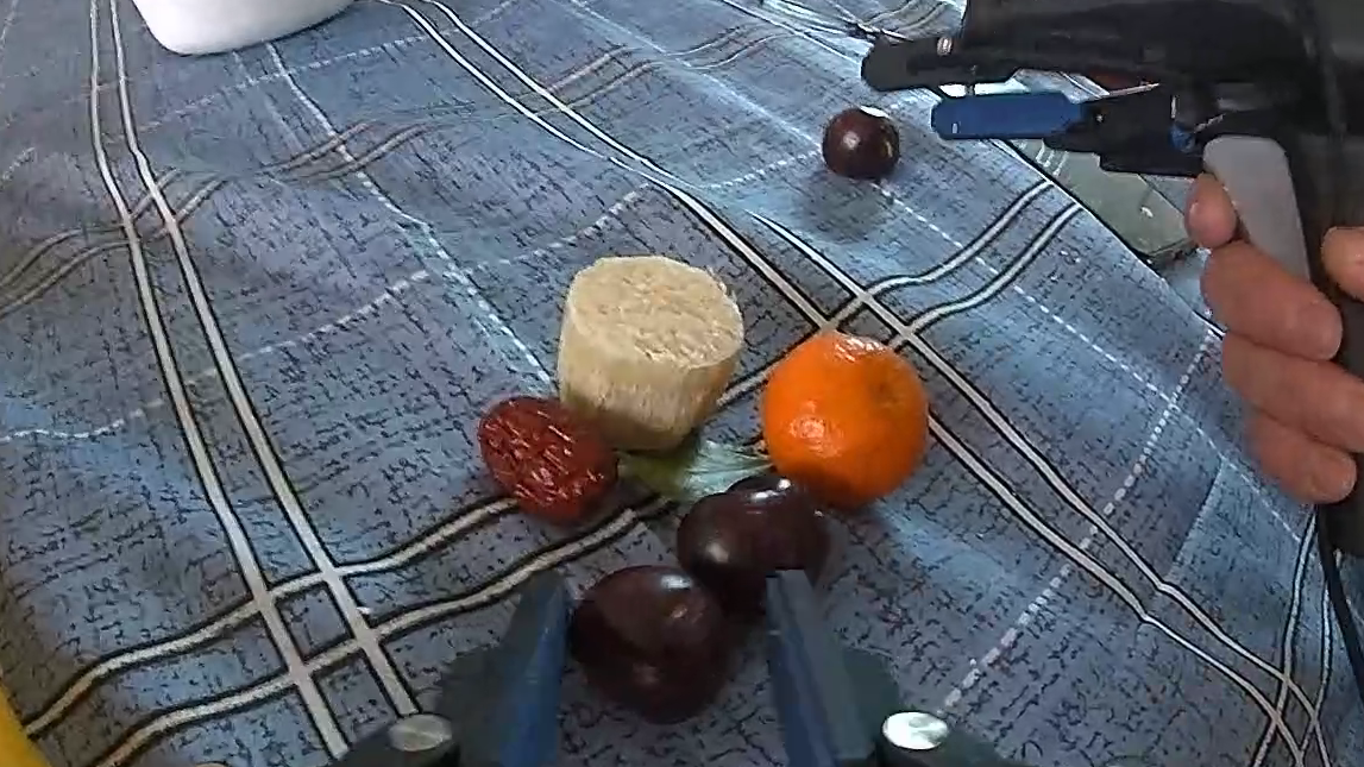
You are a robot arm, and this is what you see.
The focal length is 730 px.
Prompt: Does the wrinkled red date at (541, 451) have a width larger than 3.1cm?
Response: no

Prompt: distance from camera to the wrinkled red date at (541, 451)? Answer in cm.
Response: 14.1cm

